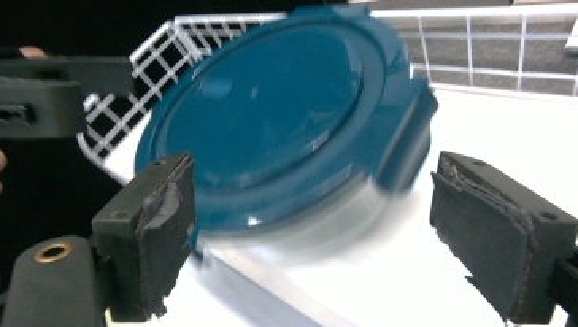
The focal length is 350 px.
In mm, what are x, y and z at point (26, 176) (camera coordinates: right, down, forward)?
(-840, 43, 1083)

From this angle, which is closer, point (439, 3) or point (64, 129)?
point (64, 129)

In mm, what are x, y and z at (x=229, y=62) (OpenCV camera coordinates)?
(-38, -64, 215)

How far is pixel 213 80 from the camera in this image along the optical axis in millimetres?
211

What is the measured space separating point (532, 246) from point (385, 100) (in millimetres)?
88

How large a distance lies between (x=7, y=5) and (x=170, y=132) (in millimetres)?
1057

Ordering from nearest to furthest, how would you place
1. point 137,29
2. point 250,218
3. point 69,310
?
point 69,310, point 250,218, point 137,29

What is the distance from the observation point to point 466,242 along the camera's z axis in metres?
0.087

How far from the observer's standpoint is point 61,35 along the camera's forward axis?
102.8cm

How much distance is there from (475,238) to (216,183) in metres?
0.105

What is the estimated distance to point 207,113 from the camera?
0.194 metres

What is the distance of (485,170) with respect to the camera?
0.281ft

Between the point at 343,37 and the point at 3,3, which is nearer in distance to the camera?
the point at 343,37

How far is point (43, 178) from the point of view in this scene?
112.7cm

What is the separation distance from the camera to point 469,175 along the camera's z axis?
0.085m

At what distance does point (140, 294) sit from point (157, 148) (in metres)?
0.134

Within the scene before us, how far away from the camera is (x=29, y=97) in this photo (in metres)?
0.143

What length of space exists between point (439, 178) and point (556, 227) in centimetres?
3.4

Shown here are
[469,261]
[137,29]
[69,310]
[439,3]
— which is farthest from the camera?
[439,3]

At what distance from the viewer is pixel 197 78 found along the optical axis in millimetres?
220

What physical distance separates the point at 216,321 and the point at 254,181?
0.327 metres

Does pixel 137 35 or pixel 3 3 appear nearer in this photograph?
pixel 3 3

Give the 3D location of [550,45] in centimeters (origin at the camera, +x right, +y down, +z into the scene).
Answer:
(96.2, -43.7, 126.5)
